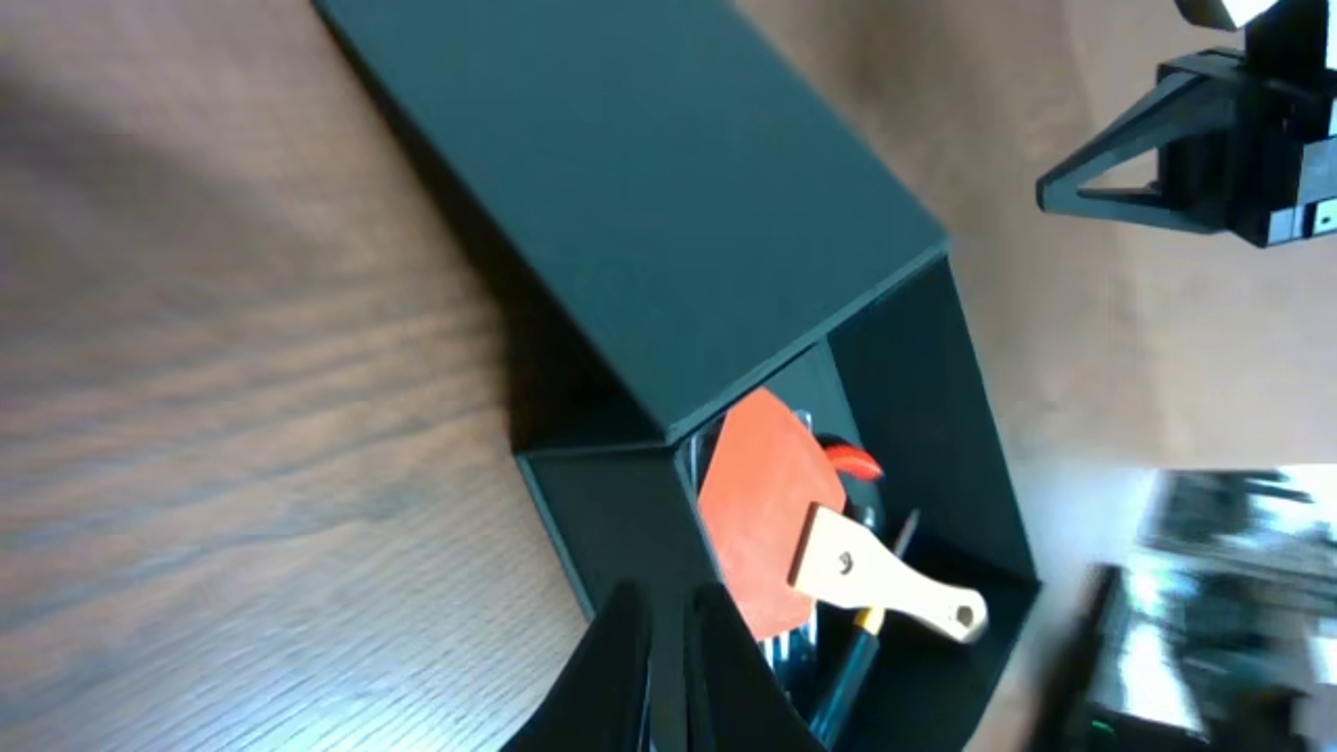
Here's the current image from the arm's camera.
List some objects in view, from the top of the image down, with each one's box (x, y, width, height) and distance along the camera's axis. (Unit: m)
1. orange plastic scraper: [700, 389, 146, 252], 0.256 m
2. blue screwdriver: [808, 506, 111, 244], 0.279 m

